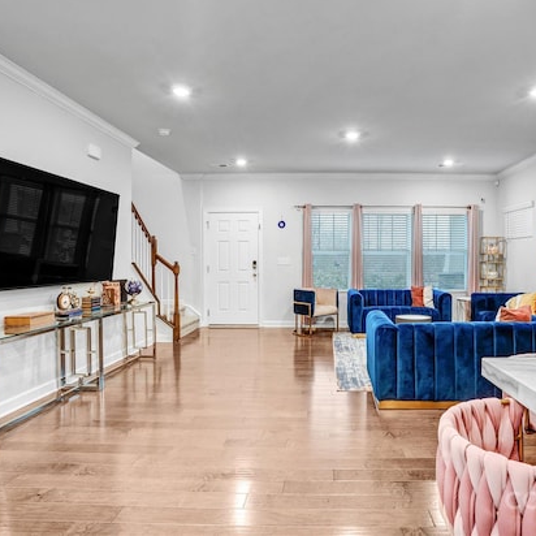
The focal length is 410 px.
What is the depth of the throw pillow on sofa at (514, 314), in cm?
374.4
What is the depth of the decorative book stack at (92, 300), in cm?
413.3
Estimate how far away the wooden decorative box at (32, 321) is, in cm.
312.5
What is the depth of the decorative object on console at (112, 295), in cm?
457.4
